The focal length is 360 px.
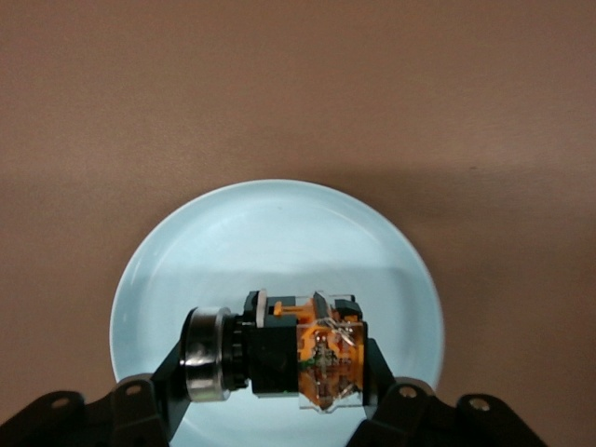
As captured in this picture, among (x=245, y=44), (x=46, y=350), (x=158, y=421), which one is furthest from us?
(x=46, y=350)

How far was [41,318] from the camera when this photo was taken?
215mm

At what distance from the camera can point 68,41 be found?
0.19 meters

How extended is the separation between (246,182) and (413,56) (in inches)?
4.54

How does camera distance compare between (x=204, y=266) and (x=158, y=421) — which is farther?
(x=204, y=266)

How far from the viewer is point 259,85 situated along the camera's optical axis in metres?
0.20

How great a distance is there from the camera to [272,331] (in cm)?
12.5

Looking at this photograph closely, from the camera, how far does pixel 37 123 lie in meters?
0.20

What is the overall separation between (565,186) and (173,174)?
22.7 cm

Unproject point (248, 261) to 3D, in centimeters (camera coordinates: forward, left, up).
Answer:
(20.6, 3.0, -1.9)

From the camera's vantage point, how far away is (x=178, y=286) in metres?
0.21

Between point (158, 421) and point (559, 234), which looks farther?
point (559, 234)

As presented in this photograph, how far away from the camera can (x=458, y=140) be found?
0.20m

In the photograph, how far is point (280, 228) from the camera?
0.20 metres

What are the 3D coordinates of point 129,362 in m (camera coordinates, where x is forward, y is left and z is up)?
(0.204, 0.097, -0.077)

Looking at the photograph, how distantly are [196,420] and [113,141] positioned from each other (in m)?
0.17

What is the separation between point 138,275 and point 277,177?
0.09 meters

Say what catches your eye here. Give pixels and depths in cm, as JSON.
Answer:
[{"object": "orange switch", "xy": [293, 354], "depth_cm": 12.6}, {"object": "blue plate", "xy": [279, 242], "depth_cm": 20.5}]
